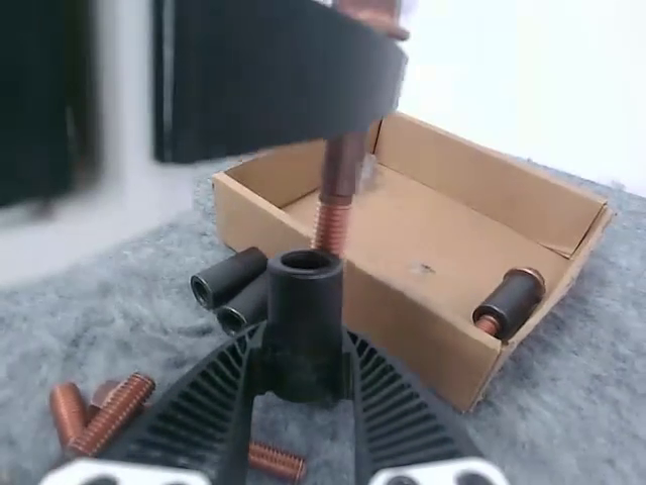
Tell me the distance from the viewpoint to the upright black sleeve at (306, 303). Report lengths in centimetres. Answer in JSON.
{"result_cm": 10.9}
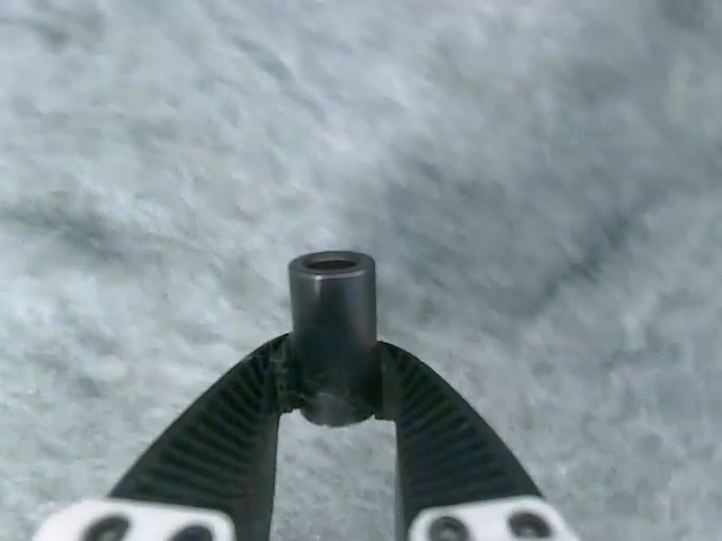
Tell me the distance from the viewpoint to pixel (410, 232). Report lengths in centimetres. Answer in JSON.
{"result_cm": 13.3}
